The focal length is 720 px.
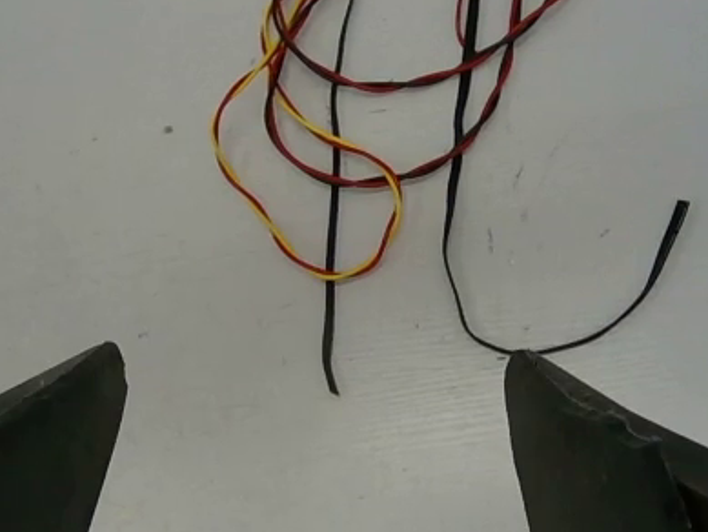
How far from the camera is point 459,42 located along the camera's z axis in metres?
0.46

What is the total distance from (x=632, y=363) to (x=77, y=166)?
0.38m

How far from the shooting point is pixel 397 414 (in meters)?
0.41

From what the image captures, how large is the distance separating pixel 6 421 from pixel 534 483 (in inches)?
3.50

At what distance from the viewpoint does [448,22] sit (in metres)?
0.47

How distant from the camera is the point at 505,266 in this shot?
0.42 metres

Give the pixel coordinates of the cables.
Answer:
(335, 203)

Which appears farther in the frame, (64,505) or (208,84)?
(208,84)

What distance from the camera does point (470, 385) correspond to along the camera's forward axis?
0.40m

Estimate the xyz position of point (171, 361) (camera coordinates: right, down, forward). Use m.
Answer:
(-0.114, 0.060, 0.443)

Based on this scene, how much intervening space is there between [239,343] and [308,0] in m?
0.23

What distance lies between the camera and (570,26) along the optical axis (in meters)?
0.45

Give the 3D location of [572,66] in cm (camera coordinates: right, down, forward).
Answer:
(13.3, -12.2, 43.9)

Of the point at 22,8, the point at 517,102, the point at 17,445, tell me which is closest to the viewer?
the point at 17,445

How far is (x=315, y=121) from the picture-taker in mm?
466

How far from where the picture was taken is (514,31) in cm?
44.7
